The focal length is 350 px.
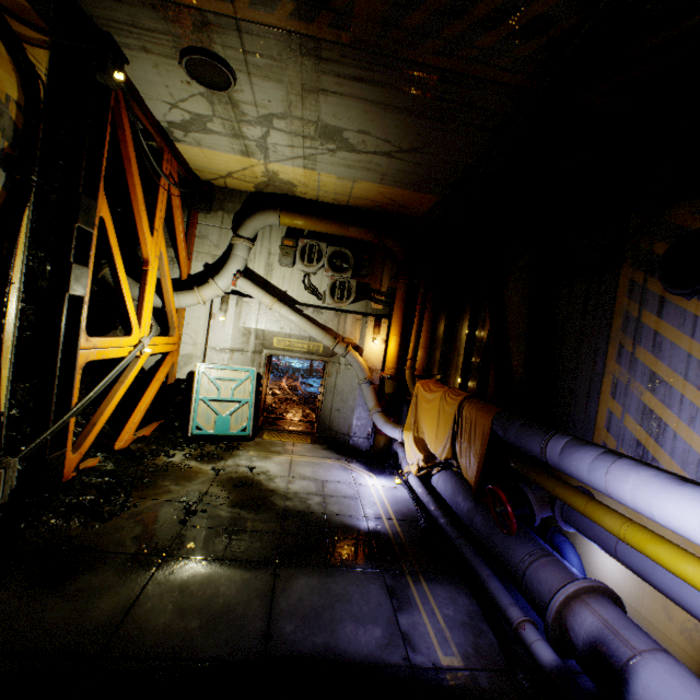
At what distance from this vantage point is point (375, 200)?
9.66 m

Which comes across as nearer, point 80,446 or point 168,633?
point 168,633

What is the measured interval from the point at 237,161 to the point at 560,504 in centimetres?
953

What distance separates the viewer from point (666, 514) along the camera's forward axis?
3.05 m

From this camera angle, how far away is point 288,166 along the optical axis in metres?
8.42

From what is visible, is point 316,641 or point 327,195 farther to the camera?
point 327,195

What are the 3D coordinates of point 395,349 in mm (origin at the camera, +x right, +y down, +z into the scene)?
(1349, -16, 10398)

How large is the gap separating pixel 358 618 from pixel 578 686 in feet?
7.26

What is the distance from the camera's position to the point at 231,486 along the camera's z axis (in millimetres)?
7023

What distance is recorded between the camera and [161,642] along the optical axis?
11.4ft

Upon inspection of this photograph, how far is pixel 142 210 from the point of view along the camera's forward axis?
712cm

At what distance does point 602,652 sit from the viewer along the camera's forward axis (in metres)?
3.42

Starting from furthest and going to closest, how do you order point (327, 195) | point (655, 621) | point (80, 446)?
1. point (327, 195)
2. point (80, 446)
3. point (655, 621)

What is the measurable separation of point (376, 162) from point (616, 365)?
600cm

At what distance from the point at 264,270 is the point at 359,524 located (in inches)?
294

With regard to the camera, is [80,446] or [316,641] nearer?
[316,641]

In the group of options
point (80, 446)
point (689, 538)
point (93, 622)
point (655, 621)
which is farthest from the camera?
point (80, 446)

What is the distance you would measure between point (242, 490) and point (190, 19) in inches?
296

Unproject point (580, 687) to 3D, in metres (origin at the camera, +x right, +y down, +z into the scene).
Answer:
(2.17, 3.18, 3.29)

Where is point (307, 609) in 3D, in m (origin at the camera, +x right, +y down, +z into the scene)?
(-0.50, 3.08, 4.14)

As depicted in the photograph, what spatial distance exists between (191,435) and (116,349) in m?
3.28

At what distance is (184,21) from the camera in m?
4.71

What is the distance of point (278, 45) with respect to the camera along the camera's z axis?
4.89m
